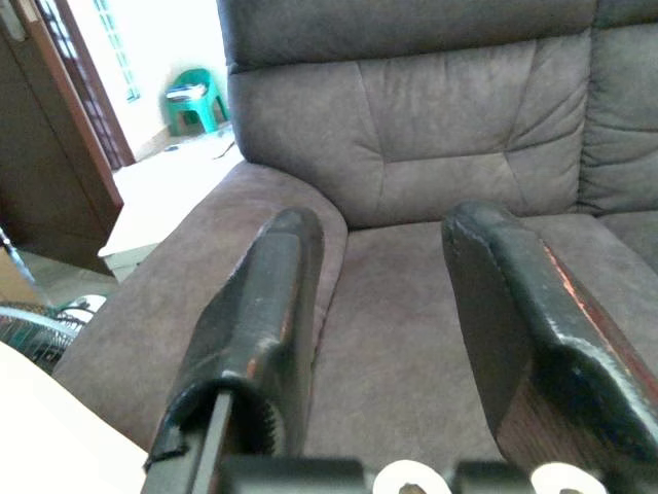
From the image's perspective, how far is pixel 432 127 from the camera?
2.435 ft

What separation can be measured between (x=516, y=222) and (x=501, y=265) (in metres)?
0.014

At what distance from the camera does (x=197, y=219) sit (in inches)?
25.92

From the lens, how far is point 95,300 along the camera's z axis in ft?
2.455

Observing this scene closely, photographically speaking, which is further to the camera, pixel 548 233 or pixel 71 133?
pixel 71 133

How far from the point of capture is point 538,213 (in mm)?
759

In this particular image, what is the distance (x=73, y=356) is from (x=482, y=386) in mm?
475

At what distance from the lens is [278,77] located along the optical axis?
2.538 ft

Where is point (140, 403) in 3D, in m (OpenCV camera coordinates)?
(-0.176, 0.153, 0.386)

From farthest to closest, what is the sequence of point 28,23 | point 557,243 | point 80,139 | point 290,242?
point 80,139, point 28,23, point 557,243, point 290,242

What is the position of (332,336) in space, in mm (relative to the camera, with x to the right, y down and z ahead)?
(5, 130, 562)

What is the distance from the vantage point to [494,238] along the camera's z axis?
7.3cm

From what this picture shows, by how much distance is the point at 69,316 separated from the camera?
689 millimetres

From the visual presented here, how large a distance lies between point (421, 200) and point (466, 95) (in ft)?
0.647

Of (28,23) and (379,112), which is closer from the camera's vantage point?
(379,112)

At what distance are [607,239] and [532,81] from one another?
294 millimetres

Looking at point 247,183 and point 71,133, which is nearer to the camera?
point 247,183

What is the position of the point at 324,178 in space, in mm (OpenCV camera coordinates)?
(-9, -113, 778)

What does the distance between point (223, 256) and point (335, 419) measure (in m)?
0.247

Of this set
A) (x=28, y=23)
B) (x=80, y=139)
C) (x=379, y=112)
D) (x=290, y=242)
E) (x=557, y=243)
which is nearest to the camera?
(x=290, y=242)

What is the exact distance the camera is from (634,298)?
0.536 metres

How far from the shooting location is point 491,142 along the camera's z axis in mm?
743

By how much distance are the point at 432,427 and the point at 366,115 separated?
0.525m
